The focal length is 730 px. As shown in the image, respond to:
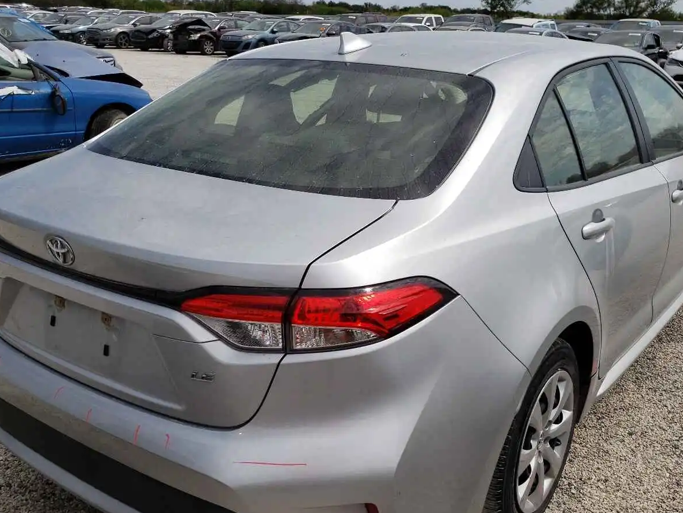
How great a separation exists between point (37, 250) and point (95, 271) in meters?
0.27

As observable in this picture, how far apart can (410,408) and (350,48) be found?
1586 mm

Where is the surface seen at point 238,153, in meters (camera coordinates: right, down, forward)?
(-0.33, -0.33, 2.35)

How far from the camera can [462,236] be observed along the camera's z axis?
1959 mm

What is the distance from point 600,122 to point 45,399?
221 cm

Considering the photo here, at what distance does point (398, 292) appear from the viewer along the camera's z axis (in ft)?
5.78

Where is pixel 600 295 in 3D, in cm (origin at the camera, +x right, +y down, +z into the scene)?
(90, 14, 252)

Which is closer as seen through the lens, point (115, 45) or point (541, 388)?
point (541, 388)

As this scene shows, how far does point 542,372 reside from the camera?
86.2 inches

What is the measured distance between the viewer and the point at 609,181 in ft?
8.88

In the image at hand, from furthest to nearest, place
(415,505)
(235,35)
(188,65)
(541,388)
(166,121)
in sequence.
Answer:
1. (235,35)
2. (188,65)
3. (166,121)
4. (541,388)
5. (415,505)

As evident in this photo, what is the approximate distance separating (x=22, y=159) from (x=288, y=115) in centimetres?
598

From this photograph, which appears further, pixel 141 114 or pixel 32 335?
pixel 141 114

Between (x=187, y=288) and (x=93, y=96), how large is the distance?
6665 mm

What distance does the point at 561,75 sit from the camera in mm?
2695

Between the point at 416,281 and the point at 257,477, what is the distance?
0.60 meters

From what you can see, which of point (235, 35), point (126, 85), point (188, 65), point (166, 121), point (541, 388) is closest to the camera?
point (541, 388)

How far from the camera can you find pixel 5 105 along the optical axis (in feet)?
23.1

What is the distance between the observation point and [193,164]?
7.57 ft

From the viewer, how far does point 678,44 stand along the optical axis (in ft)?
73.5

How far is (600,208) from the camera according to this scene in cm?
255

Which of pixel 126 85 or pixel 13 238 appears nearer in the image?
pixel 13 238

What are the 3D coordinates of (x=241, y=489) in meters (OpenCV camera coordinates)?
(-0.24, 0.55, 1.71)
